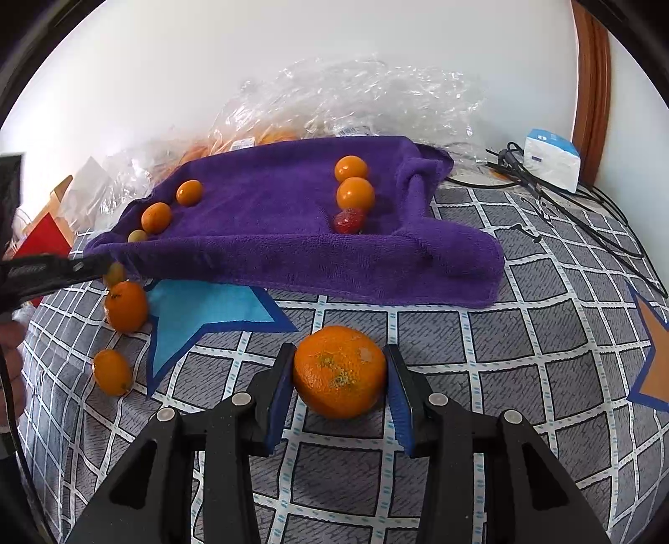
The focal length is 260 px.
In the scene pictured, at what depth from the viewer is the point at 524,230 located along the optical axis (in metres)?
0.172

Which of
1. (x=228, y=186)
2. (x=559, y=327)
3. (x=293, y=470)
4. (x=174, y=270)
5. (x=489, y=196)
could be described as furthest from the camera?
(x=228, y=186)

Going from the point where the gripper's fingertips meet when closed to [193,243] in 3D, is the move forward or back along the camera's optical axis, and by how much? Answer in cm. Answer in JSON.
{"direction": "forward", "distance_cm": 2.7}

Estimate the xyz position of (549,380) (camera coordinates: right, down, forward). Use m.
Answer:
(0.111, 0.051, 0.096)

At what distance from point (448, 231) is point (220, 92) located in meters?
0.505

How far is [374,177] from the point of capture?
25.2 cm

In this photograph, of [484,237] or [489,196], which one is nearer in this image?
[484,237]

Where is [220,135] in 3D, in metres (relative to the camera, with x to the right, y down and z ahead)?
(-0.210, -0.262, 0.360)

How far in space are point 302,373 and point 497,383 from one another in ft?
0.313

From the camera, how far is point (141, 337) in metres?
0.150

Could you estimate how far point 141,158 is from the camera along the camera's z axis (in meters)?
0.318

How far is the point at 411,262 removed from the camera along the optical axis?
0.440 ft

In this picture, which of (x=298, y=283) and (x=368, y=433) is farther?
(x=298, y=283)

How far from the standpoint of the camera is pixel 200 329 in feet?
0.500

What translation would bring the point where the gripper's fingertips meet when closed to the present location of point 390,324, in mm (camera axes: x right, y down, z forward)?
(27, -15, 11)

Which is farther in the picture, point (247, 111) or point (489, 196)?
point (247, 111)

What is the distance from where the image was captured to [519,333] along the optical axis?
120mm

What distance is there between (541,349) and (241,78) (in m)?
0.564

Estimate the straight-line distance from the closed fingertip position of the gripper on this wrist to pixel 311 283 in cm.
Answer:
5.0

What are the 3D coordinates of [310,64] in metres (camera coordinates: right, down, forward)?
(-0.050, -0.372, 0.313)

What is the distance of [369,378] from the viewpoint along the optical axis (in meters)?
0.096

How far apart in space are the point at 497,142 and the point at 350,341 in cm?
47.5

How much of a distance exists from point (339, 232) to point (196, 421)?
0.150 m

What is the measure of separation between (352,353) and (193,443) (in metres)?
0.069

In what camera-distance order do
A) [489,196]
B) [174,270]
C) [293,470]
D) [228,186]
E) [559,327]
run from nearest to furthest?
[293,470]
[559,327]
[174,270]
[489,196]
[228,186]

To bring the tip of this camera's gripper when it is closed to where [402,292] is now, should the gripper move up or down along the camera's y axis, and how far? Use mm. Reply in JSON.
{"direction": "up", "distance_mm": 32}

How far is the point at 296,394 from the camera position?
117 mm
